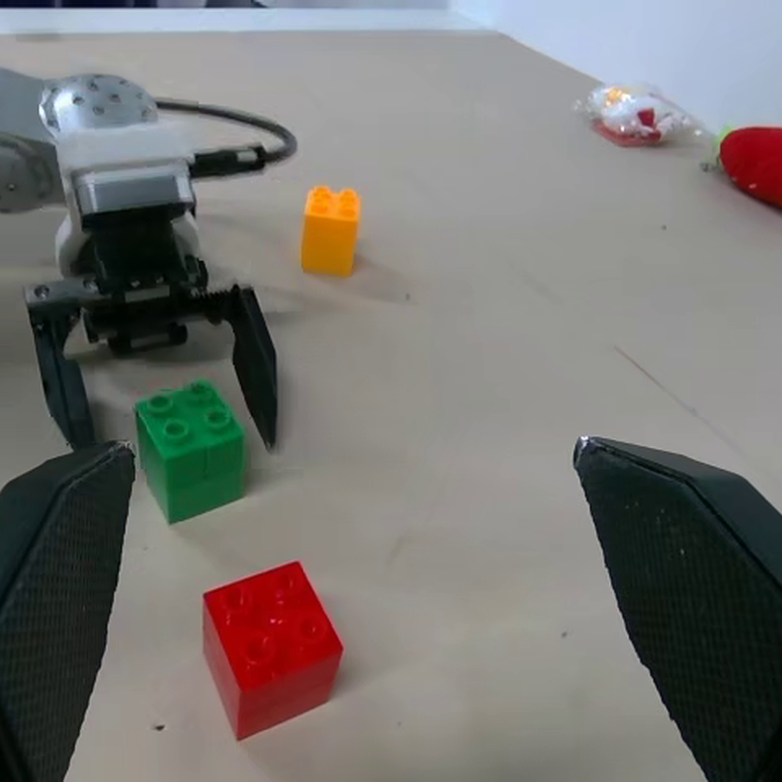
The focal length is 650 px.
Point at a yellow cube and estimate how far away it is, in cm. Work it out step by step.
Position in the image: (333, 212)
Opposite edges: (326, 272), (335, 193)
Apparent span = sqrt((335 - 326)^2 + (272 - 193)^2) = 80 px
Physical span: about 4.4 cm
Depth = focal length * physical span / apparent span = 650 * 4.4 / 80 = 35.8 cm
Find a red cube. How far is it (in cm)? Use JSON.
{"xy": [272, 642], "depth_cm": 16.5}
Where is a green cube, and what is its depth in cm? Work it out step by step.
Position in the image: (189, 432)
Opposite edges: (172, 392), (213, 507)
Apparent span = sqrt((213 - 172)^2 + (507 - 392)^2) = 122 px
Physical span: about 4.4 cm
Depth = focal length * physical span / apparent span = 650 * 4.4 / 122 = 23.4 cm
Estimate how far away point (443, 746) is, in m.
0.181
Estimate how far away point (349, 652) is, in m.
0.199
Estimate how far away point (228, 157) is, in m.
0.302
